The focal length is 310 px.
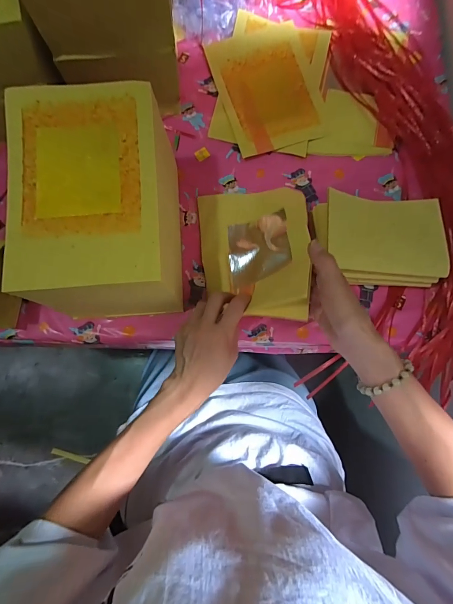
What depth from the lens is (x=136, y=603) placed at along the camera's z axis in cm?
20.3

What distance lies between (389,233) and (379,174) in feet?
0.434

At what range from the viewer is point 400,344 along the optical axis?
438 mm

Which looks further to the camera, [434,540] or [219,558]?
[434,540]

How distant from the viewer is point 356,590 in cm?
20.4

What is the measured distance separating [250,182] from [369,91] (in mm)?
251

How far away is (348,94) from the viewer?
51.3 cm

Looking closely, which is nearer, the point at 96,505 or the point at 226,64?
the point at 96,505

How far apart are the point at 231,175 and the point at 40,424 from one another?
3.606ft

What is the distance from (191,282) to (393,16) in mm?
587

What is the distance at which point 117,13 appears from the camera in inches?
18.02

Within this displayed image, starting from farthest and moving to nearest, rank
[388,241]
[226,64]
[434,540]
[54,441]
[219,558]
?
[54,441]
[226,64]
[388,241]
[434,540]
[219,558]

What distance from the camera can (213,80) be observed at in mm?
524

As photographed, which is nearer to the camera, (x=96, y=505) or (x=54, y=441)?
(x=96, y=505)

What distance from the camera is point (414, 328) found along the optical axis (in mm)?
445

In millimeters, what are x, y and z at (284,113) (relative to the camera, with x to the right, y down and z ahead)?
(95, -307, 510)

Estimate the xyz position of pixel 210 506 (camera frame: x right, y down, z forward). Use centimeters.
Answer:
(-1.6, 20.5, 31.3)

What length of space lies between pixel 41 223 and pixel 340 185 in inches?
16.44

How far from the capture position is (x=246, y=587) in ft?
0.671

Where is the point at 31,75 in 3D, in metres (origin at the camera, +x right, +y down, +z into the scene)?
(-0.259, -0.299, 0.413)

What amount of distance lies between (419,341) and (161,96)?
533 millimetres

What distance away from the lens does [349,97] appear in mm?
511

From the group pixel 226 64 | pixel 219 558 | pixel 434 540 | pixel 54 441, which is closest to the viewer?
pixel 219 558
